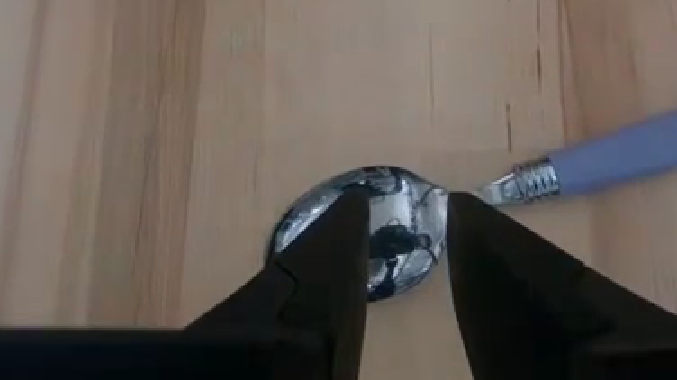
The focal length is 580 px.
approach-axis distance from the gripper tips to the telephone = No telephone in this image.
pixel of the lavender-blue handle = 667,132
